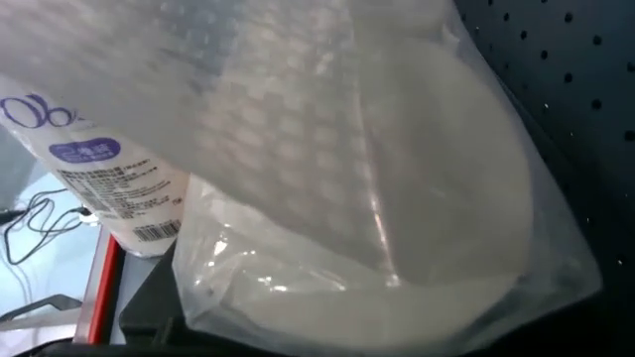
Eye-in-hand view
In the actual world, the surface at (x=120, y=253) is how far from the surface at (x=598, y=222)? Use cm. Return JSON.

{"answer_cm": 29.7}

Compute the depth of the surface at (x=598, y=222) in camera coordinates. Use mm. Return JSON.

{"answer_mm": 192}

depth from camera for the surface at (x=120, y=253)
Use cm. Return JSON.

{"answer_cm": 22.1}

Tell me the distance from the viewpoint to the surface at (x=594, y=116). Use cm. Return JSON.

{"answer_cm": 19.1}

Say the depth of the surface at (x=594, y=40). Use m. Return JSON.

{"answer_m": 0.194}

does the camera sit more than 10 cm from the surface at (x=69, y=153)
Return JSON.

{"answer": true}

